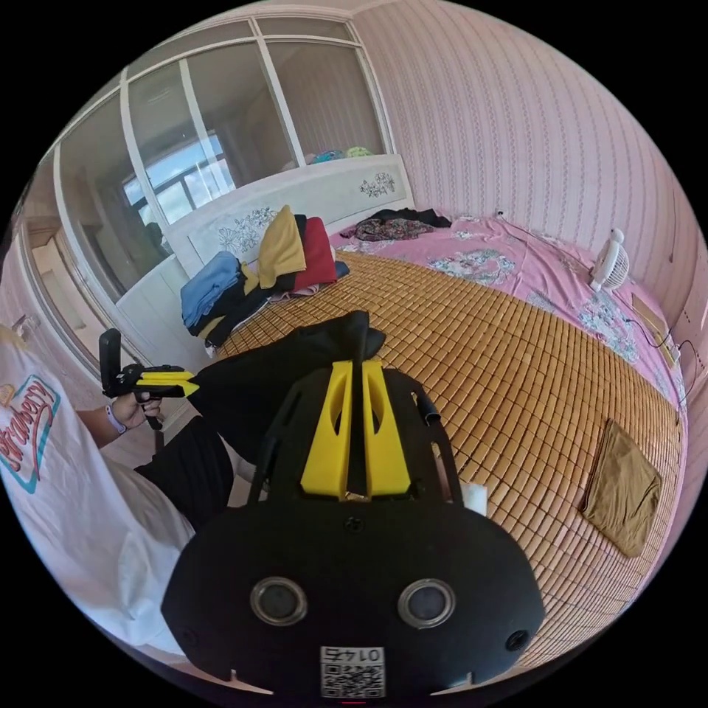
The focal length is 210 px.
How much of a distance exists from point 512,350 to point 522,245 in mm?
892

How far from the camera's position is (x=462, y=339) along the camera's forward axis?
492 mm

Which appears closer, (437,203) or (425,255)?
(425,255)

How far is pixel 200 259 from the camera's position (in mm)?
857

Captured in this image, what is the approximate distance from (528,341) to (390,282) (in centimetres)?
50.8

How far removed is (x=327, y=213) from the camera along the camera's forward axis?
1186 millimetres

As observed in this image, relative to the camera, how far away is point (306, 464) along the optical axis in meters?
0.06

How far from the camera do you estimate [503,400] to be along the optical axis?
14.25 inches

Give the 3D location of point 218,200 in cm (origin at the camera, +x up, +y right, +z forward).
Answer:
(86.2, -73.2, 77.2)

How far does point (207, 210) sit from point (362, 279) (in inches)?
37.25

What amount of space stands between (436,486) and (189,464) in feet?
1.67

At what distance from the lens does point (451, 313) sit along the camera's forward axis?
56.0 cm

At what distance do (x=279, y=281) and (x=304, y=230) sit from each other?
23.8cm

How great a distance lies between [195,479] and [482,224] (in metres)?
1.85

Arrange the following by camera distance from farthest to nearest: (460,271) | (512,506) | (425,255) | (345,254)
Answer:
(345,254) → (425,255) → (460,271) → (512,506)

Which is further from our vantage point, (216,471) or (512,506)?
(216,471)

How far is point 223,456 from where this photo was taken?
41.8 cm

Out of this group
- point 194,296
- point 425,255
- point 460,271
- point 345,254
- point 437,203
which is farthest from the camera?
point 437,203

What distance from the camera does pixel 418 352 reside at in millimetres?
498

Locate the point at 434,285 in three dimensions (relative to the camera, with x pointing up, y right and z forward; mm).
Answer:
(265, 287, 673)

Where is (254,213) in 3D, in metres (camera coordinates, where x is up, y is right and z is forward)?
(0.837, -0.570, 0.923)

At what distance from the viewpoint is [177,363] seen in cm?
110.1
